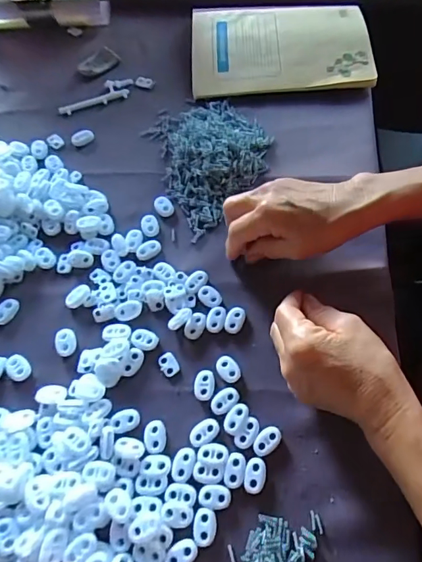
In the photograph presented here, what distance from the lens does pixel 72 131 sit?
495mm

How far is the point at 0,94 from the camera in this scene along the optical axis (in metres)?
0.540

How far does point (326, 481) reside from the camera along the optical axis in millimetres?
323

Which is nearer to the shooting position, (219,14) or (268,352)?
(268,352)

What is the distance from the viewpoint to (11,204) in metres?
0.453

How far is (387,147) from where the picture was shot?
761 mm

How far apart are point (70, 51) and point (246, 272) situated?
368 mm

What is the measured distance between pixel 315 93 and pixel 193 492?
40.7cm

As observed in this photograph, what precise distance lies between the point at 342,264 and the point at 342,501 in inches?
7.33

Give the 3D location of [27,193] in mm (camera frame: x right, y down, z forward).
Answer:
(-171, -89, 456)

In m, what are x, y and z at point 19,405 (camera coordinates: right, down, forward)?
(-0.141, 0.093, 0.387)

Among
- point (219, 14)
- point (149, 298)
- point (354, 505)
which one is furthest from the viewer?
point (219, 14)

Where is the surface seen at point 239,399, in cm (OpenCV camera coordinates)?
(2.6, 9.0, 35.4)

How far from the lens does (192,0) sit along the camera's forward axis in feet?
1.801

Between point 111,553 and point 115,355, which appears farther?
point 115,355

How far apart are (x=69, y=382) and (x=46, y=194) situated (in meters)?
0.185

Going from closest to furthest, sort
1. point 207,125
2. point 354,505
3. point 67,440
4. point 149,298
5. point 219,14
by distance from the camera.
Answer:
point 354,505 → point 67,440 → point 149,298 → point 207,125 → point 219,14

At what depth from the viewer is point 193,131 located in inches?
17.45

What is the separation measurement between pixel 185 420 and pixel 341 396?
4.98 inches

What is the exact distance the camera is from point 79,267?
1.403 feet

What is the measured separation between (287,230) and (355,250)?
0.088 m

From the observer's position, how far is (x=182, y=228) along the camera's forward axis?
42.7 cm

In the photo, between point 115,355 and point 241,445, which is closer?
point 241,445
